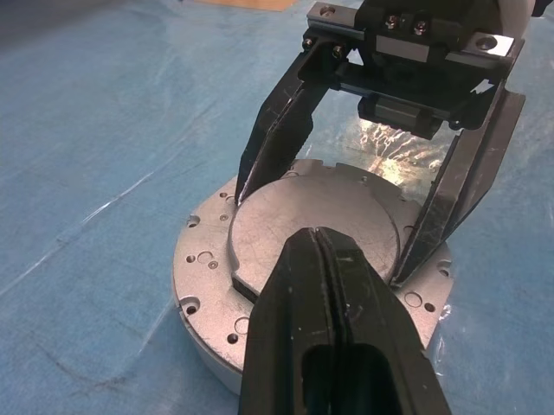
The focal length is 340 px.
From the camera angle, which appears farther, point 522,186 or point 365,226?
point 522,186

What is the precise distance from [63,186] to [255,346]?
0.179m

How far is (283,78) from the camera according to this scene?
0.451 feet

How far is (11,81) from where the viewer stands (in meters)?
0.290

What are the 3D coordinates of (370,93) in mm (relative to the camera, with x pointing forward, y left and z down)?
(143, -41, -50)

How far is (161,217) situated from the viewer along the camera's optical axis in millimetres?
174

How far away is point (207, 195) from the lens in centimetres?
18.4

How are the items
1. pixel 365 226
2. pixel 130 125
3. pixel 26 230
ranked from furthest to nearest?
1. pixel 130 125
2. pixel 26 230
3. pixel 365 226

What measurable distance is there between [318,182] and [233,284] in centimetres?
4.8

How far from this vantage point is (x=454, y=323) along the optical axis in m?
0.132

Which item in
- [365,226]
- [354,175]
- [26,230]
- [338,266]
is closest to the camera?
[338,266]

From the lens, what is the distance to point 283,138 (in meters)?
0.137

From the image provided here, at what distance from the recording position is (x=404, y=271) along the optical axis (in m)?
0.103

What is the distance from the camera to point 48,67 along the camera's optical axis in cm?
30.8

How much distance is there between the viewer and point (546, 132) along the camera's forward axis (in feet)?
0.751

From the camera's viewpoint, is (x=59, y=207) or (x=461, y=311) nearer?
(x=461, y=311)

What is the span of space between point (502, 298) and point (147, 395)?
14.3 cm

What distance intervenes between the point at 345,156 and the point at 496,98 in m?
0.109

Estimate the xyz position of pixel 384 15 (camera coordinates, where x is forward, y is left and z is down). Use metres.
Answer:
(0.115, -0.038, -0.068)

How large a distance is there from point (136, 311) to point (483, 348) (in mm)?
135

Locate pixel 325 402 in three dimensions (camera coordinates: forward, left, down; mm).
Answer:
(62, -9, 35)

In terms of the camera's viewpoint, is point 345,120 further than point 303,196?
Yes

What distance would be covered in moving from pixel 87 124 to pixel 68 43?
0.183 metres
